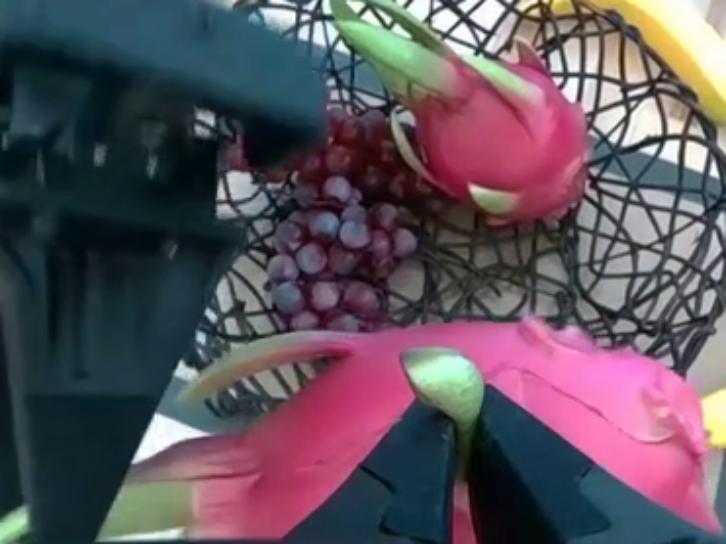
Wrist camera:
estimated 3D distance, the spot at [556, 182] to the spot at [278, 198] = 18 cm.
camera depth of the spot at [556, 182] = 37 cm.
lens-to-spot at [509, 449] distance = 8 cm.
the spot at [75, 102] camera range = 13 cm.
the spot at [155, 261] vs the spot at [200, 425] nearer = The spot at [155, 261].
